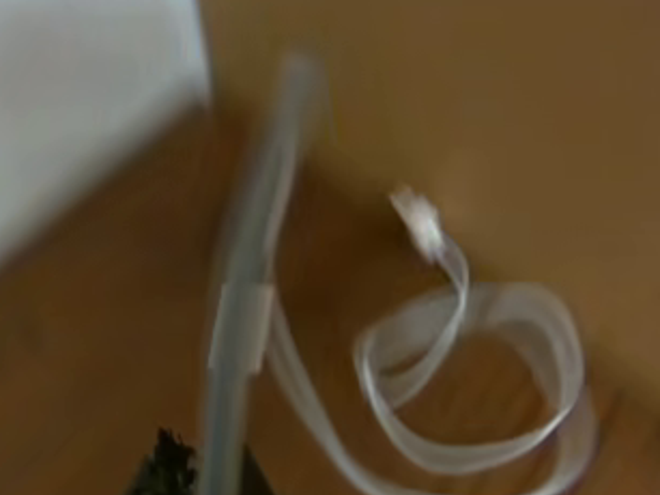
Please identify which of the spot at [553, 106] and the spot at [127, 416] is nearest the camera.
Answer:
the spot at [553, 106]
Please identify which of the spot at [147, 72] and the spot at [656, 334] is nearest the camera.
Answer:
the spot at [656, 334]
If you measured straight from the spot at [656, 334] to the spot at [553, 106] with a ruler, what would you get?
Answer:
11.9 cm
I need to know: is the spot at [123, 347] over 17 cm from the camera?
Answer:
yes
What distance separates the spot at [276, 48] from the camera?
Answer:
36.6 cm
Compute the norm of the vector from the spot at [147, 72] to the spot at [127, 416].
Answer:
19.7 cm
